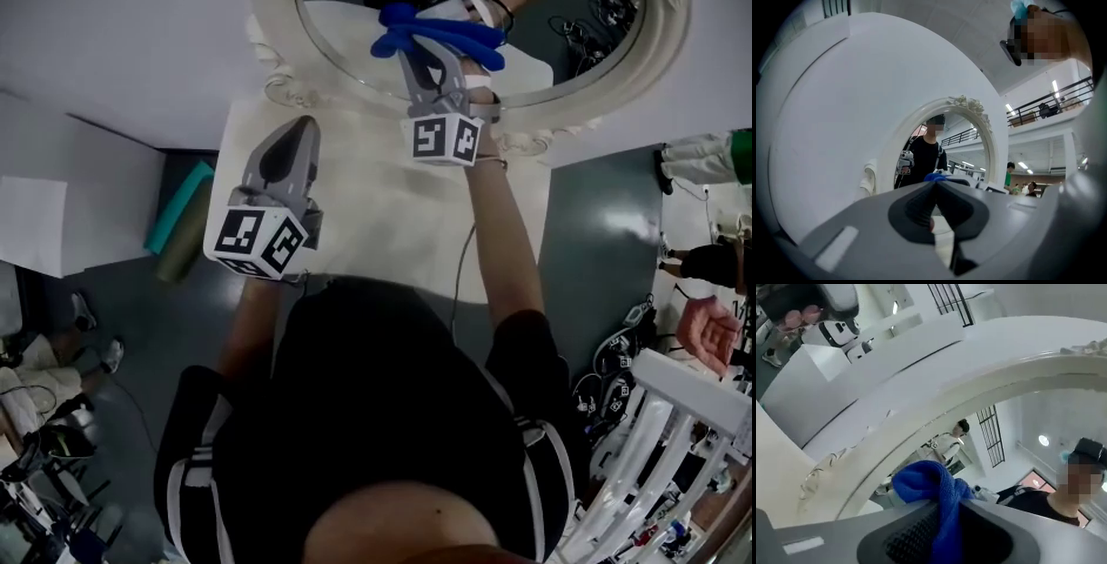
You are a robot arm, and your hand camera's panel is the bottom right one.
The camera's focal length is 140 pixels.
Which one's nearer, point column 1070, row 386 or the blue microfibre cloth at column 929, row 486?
blue microfibre cloth at column 929, row 486
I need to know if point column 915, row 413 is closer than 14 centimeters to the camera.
Nope
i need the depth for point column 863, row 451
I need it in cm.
23.8
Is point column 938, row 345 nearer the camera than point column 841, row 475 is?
Nope
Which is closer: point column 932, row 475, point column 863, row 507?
point column 932, row 475
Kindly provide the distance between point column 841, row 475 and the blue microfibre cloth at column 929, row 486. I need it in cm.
19.4
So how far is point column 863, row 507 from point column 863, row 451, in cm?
9.9
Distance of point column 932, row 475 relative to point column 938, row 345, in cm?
116.1
